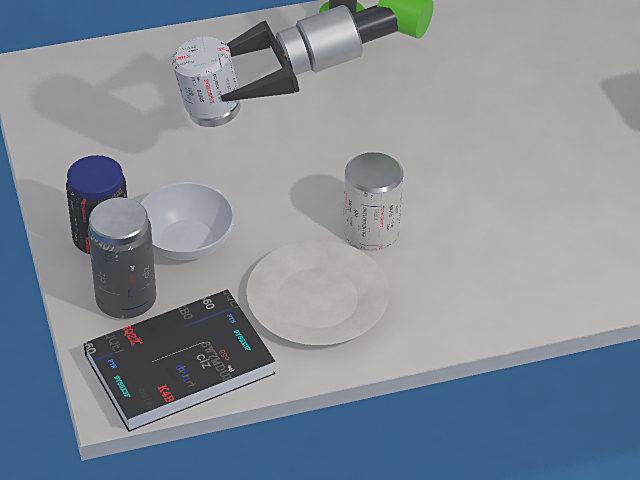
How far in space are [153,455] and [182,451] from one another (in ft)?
0.167

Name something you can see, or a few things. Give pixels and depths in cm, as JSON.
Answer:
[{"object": "book", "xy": [179, 359], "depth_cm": 207.8}, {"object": "jar", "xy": [122, 258], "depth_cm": 206.9}]

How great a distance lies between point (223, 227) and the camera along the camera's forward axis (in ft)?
7.352

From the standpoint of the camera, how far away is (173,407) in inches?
80.48

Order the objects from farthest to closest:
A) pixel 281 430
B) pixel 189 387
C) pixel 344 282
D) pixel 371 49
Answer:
pixel 281 430, pixel 371 49, pixel 344 282, pixel 189 387

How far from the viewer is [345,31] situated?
7.146 ft

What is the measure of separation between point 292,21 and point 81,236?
548mm

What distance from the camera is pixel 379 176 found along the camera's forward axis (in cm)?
217.9

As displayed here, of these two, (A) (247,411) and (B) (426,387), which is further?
(B) (426,387)

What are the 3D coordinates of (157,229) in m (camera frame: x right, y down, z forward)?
(-0.210, -0.014, 2.249)

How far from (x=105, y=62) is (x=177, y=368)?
60.5cm

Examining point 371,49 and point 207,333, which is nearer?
point 207,333

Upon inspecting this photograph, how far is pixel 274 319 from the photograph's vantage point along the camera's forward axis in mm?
2141

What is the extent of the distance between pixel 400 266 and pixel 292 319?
167 millimetres

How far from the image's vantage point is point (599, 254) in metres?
2.243

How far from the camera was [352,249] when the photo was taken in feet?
7.285

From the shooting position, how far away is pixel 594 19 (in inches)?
101.54

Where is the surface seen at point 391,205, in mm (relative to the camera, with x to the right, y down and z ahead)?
(90, -43, 2190)
